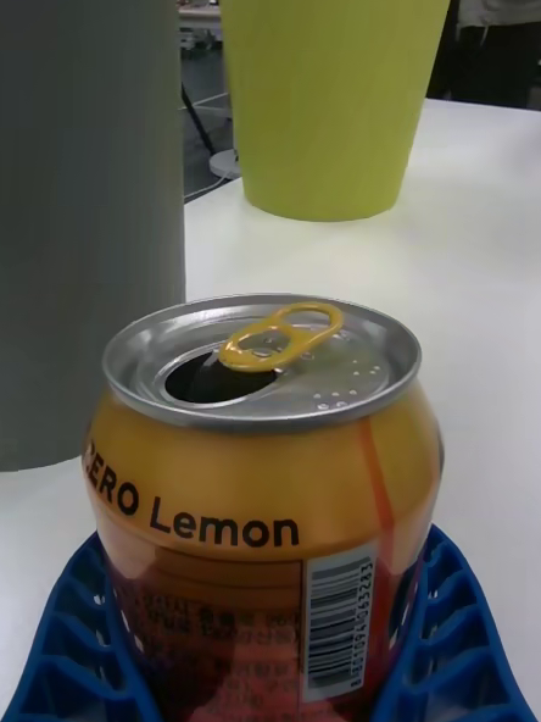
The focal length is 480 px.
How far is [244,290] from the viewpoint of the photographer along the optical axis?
35.0 cm

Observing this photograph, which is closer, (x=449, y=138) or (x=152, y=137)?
(x=152, y=137)

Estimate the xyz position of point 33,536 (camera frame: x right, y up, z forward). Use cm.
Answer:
(-9.9, -7.3, 19.8)

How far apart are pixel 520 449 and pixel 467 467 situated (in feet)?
0.103

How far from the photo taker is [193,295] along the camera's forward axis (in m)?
0.345

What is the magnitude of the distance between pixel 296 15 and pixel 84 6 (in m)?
0.241

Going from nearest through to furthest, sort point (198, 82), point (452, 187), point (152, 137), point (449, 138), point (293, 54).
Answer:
1. point (152, 137)
2. point (293, 54)
3. point (452, 187)
4. point (449, 138)
5. point (198, 82)

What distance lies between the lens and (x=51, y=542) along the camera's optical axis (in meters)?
0.196

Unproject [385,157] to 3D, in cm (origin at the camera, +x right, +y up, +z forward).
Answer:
(10.1, 17.8, 41.9)

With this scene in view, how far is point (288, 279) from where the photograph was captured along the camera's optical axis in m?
0.362

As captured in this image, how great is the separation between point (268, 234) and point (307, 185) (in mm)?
54

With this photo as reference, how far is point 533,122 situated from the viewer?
2.410 ft

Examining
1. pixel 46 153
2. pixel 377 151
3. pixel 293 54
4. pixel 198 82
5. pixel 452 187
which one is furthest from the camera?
pixel 198 82

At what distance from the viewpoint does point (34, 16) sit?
0.137 metres

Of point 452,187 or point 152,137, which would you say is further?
point 452,187

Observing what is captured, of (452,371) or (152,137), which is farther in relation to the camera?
(452,371)

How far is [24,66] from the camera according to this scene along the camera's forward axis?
0.141 metres

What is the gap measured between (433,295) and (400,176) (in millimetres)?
171

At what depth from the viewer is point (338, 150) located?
0.397 meters

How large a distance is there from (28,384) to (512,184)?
52.6 centimetres

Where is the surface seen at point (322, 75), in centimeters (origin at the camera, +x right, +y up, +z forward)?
(3.9, 21.3, 35.6)

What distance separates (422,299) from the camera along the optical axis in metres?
0.340

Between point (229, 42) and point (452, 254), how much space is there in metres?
0.245
